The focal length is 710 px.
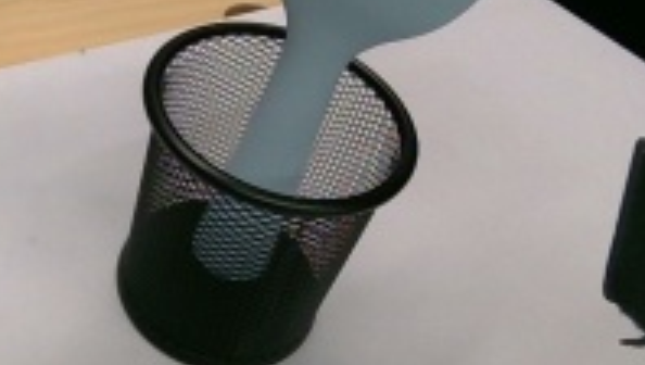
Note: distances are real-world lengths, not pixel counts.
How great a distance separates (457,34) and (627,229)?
0.438 meters

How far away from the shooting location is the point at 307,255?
0.223 metres

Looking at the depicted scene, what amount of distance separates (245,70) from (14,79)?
5.85 inches

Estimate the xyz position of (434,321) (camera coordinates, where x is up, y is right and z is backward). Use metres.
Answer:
(-0.060, 0.047, -0.317)

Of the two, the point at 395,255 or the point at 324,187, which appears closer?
the point at 324,187

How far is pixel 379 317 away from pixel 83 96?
18.1cm

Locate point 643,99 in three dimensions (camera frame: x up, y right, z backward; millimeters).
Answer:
(59, 221, -528)

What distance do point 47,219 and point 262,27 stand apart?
122mm

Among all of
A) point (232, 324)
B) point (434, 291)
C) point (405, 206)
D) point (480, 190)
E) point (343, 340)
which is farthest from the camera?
point (480, 190)

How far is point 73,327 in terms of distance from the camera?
0.836 ft

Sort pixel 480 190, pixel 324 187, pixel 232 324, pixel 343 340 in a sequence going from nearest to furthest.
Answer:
pixel 232 324 → pixel 324 187 → pixel 343 340 → pixel 480 190

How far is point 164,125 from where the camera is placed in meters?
0.203

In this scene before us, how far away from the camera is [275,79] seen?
0.228 metres

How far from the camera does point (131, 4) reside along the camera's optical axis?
1.497ft

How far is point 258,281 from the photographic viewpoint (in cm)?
22.8

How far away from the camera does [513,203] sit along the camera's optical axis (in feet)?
1.287

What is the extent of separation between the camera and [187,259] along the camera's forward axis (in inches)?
8.96

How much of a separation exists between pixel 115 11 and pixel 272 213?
0.979ft

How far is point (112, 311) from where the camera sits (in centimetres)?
26.6

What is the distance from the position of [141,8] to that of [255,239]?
0.967 ft

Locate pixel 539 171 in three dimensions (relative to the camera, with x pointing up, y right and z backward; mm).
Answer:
(7, 121, -423)

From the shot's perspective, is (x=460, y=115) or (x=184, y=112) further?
(x=460, y=115)

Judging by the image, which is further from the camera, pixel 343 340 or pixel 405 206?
pixel 405 206
